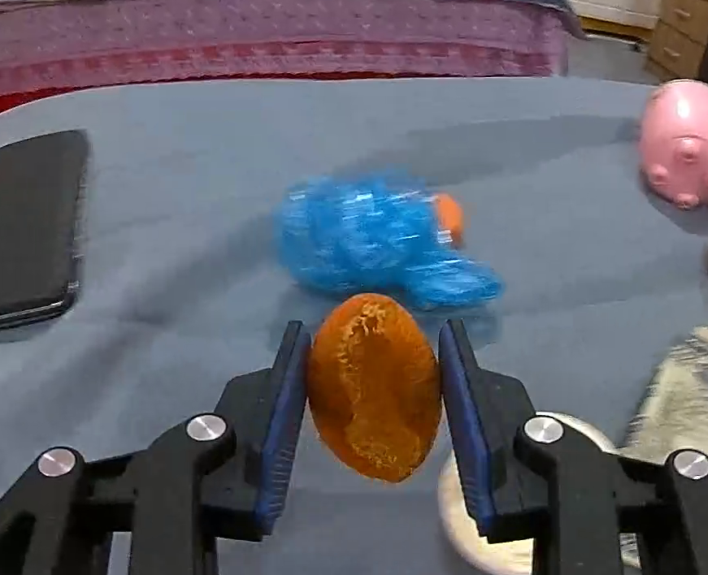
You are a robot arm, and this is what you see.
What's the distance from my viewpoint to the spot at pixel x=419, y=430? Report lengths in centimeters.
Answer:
11.5 cm
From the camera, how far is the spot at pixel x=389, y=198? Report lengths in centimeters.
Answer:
20.2 cm
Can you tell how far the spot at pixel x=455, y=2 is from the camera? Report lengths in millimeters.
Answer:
984 mm
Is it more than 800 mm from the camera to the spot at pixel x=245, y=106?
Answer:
No
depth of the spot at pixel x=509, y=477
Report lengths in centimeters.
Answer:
7.2 cm
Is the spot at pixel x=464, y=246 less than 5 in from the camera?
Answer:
No
